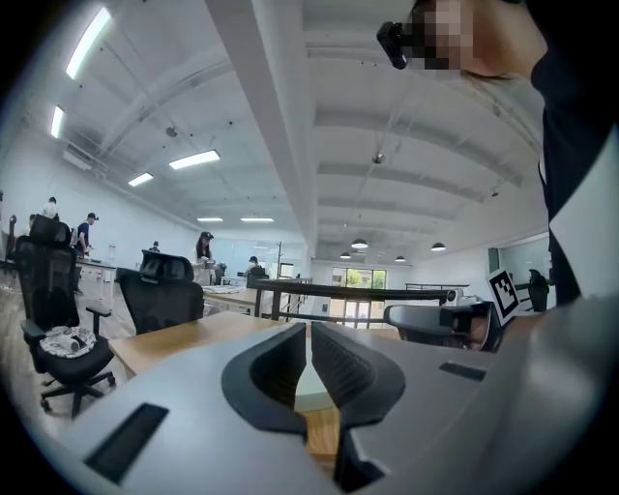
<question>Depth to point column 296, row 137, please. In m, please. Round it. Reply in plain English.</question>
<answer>That's 1.3 m.</answer>
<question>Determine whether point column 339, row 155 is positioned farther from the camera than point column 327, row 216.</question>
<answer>No</answer>
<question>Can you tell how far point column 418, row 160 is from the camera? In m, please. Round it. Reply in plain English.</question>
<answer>Roughly 2.6 m from the viewpoint.</answer>
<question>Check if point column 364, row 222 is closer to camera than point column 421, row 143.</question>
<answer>No</answer>
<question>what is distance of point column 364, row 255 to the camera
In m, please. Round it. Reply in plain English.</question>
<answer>I'd say 6.1 m.</answer>
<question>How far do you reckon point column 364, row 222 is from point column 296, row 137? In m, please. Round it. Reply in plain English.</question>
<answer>Roughly 4.9 m.</answer>
